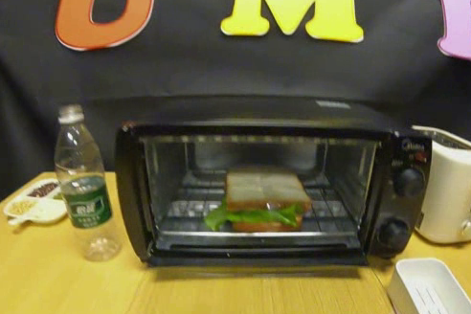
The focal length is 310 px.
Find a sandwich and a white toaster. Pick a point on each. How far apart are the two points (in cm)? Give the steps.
Sandwich: at (264, 207), depth: about 33.1 cm
White toaster: at (463, 173), depth: about 34.8 cm
Difference across the image: about 26.1 cm
Depth difference = 34.8 - 33.1 = 1.7 cm
Distance = sqrt(difference across the image^2 + depth difference^2) = sqrt(26.1^2 + 1.7^2) = 26.2 cm
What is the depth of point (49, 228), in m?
0.392
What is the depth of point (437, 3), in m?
0.545
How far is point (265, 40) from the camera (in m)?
0.576
